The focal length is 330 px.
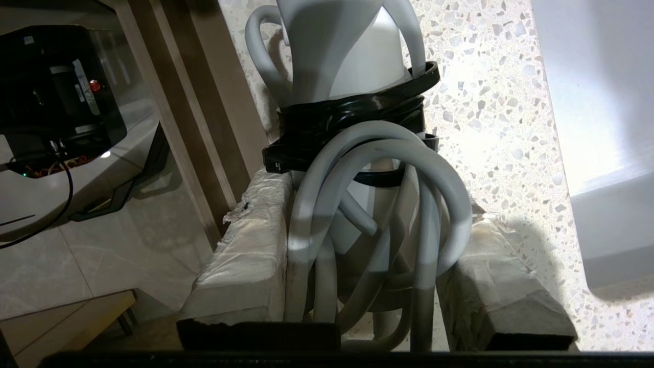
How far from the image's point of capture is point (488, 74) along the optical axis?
148mm

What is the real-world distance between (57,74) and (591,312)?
990mm

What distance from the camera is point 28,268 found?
1043 millimetres

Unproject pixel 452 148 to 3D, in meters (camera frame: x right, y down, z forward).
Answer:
(0.058, -0.017, 0.154)

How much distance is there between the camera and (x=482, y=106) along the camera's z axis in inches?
5.92

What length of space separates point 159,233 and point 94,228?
0.21m

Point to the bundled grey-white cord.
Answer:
(378, 205)

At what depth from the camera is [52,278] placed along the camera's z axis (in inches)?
41.28

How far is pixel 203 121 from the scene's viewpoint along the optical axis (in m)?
0.61

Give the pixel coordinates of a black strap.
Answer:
(351, 120)

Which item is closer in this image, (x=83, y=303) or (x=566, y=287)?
(x=566, y=287)

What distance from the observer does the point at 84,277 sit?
41.22 inches

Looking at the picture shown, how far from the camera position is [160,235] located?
1010mm

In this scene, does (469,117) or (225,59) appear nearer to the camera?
(469,117)

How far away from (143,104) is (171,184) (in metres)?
0.32

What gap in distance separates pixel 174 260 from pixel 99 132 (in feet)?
1.47

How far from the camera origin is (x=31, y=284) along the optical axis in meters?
1.05

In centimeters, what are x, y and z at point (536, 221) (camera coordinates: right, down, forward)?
(10.1, 1.7, 15.9)

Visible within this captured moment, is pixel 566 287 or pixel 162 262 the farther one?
pixel 162 262
